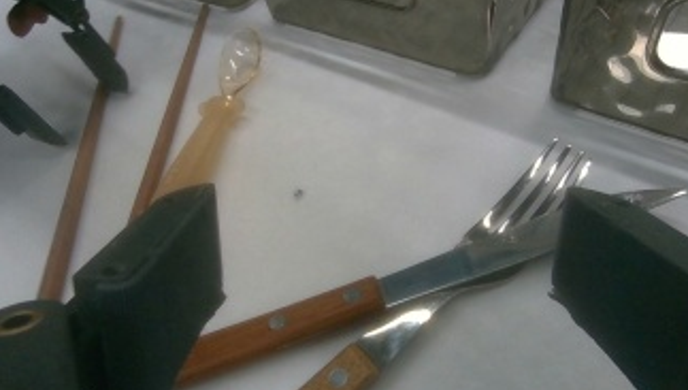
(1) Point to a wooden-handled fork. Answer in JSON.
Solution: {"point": [522, 205]}
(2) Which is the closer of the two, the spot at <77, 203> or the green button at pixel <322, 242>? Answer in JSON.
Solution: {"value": null}
